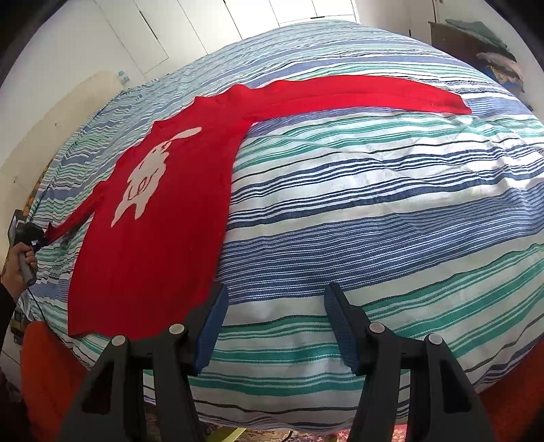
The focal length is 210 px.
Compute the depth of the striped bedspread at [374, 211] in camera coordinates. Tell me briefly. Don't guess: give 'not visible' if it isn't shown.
14.2cm from the camera.
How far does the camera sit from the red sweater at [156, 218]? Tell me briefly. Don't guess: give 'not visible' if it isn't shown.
I'd say 22.4cm.
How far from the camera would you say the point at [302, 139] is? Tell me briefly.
About 21.3cm.
